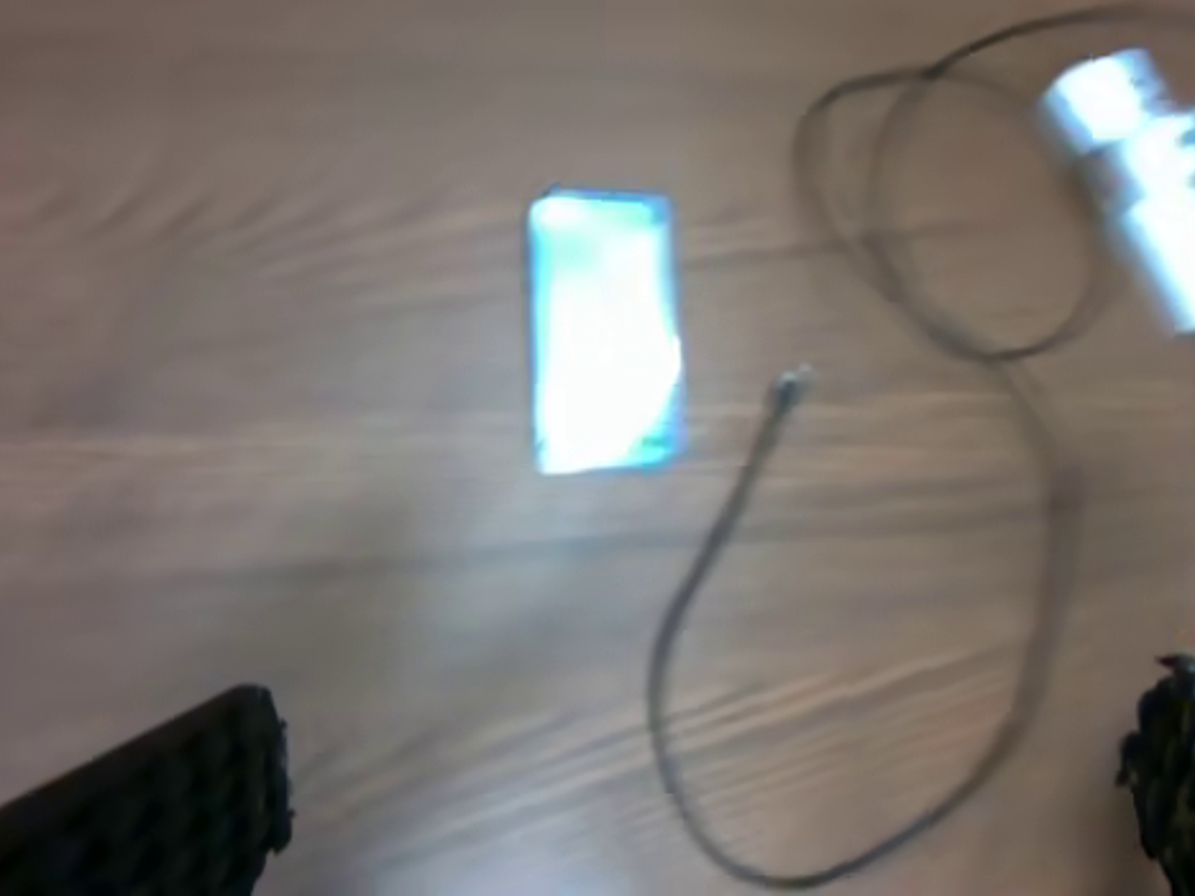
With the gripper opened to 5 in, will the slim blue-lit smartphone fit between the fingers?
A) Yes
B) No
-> A) Yes
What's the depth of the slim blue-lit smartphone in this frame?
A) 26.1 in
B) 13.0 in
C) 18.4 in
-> C) 18.4 in
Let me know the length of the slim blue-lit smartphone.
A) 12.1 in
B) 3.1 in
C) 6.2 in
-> C) 6.2 in
